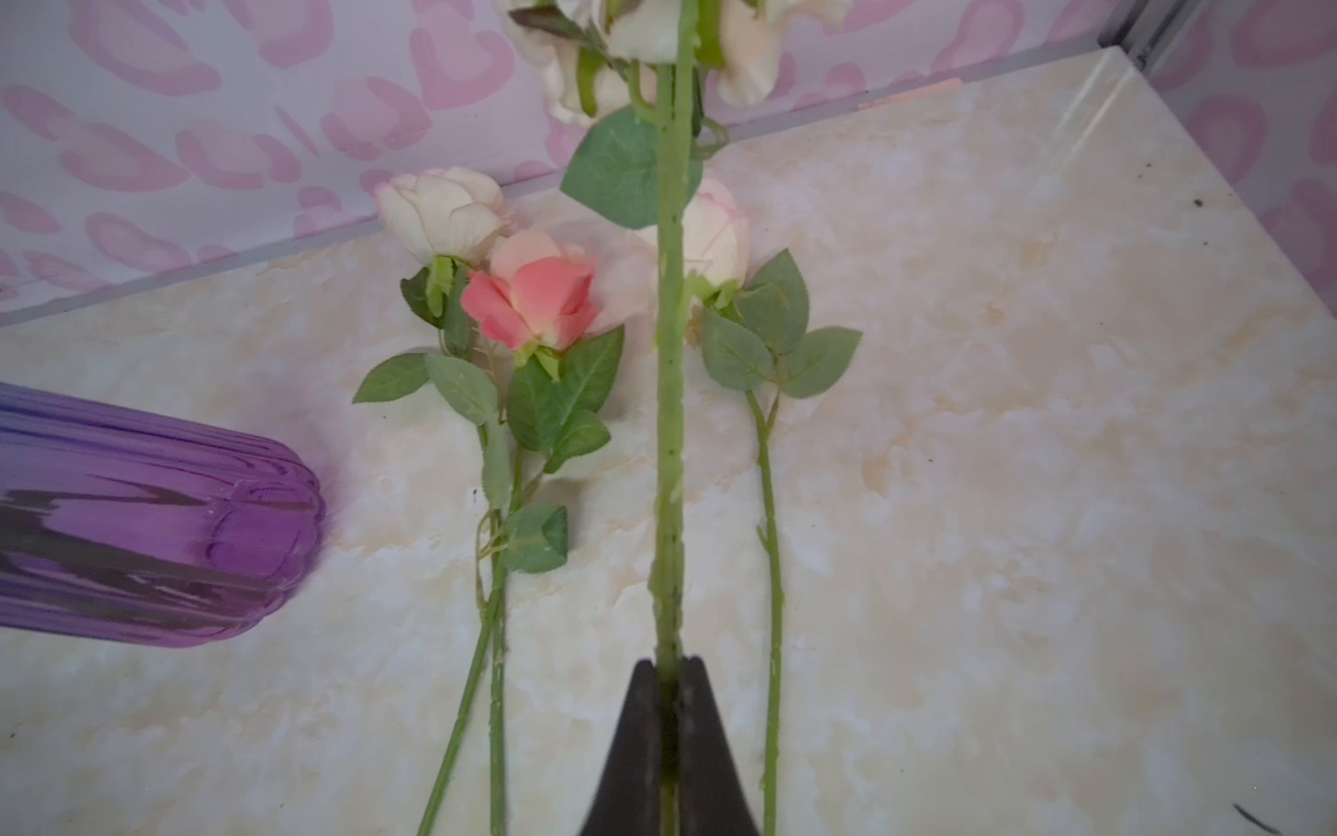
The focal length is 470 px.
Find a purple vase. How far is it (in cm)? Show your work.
Position in the image: (145, 521)
Edge pixels: (138, 644), (167, 417)
Span in the image = √((167 − 138)² + (644 − 417)²) = 229 px
Real span ≈ 9.9 cm
Distance = focal length × real span / span in the image = 470 × 9.9 / 229 = 20.3 cm
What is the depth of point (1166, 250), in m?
0.26
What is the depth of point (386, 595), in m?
0.26
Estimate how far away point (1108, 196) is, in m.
0.28
